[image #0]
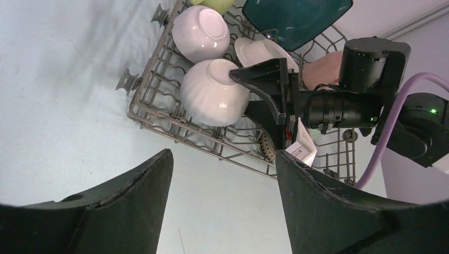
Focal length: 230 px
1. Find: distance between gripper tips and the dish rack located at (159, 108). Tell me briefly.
10 in away.
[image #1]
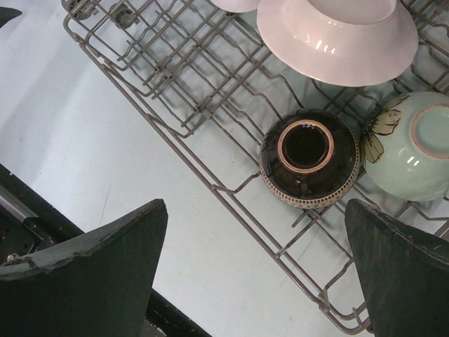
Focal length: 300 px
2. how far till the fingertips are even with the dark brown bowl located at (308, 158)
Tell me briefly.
The dark brown bowl located at (308, 158): 4 in.
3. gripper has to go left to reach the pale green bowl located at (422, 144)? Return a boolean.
False
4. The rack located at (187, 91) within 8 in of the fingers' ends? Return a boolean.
False
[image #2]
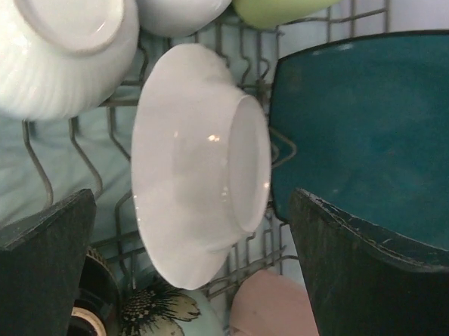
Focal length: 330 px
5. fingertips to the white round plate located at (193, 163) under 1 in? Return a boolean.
False
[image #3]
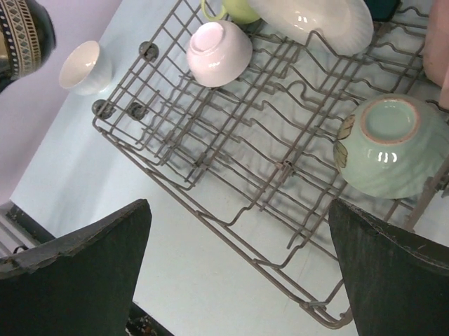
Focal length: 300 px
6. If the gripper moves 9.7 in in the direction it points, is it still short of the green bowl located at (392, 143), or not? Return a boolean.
False
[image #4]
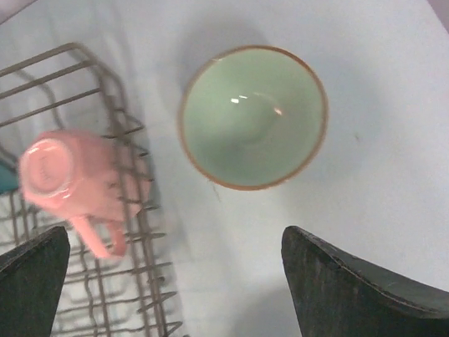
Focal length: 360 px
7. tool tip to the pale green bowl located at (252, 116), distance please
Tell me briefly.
9 in, roughly.
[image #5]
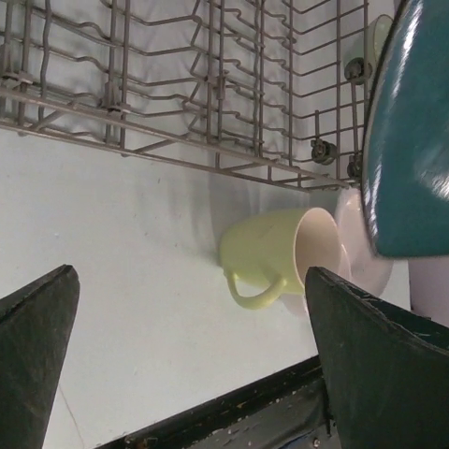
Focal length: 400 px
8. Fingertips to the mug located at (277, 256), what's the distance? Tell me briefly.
Roughly 8 in.
